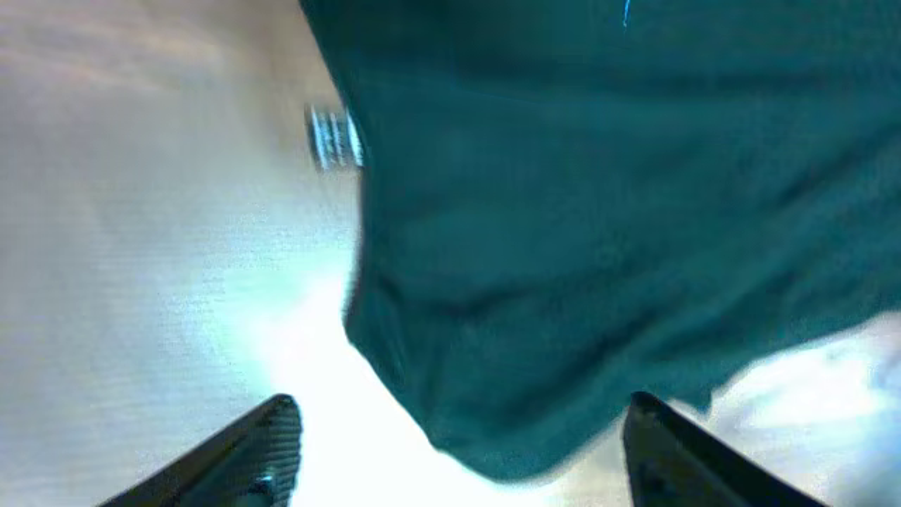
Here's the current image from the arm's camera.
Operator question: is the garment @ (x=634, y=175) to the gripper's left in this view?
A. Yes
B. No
B.
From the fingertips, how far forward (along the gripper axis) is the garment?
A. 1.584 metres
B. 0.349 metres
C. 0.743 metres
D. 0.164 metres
D.
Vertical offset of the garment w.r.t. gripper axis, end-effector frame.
up by 0.004 metres
